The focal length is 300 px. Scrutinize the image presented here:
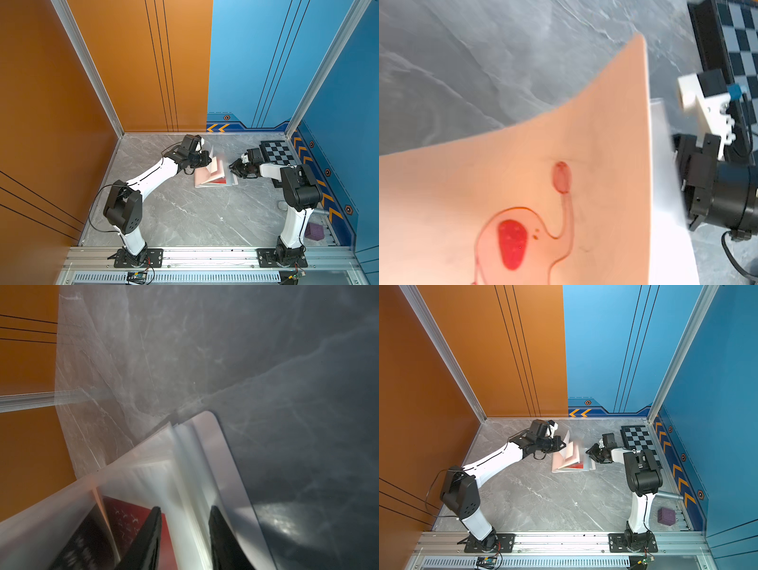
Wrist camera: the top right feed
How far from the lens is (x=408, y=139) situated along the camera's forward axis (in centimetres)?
24.2

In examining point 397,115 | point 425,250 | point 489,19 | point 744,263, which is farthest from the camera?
point 744,263

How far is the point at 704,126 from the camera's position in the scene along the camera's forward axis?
272mm

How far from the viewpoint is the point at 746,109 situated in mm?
396

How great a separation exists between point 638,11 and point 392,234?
1.104ft

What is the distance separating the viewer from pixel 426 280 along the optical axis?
21.8 cm

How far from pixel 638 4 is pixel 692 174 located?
24.7cm

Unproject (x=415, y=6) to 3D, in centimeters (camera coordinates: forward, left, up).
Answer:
(26.6, 11.0, 9.4)

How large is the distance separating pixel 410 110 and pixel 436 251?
0.318ft

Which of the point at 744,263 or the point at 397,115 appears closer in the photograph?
the point at 397,115

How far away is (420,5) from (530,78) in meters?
0.09

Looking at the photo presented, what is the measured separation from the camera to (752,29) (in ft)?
1.49

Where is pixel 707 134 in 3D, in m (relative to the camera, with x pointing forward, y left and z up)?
(0.233, -0.118, 0.007)

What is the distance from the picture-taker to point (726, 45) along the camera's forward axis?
405 millimetres

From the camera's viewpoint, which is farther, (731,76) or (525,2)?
(731,76)

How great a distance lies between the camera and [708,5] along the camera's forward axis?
1.367 ft

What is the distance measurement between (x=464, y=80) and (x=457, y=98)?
16 millimetres

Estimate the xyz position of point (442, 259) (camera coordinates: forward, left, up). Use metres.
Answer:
(0.222, 0.083, -0.077)

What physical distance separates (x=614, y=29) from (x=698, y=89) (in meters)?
0.13

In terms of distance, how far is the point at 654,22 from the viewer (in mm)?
395

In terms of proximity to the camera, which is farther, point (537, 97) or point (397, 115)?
point (537, 97)

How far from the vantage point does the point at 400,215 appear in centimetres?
22.5

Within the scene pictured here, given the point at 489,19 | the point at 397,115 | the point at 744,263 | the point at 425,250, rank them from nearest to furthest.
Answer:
the point at 425,250 < the point at 397,115 < the point at 489,19 < the point at 744,263
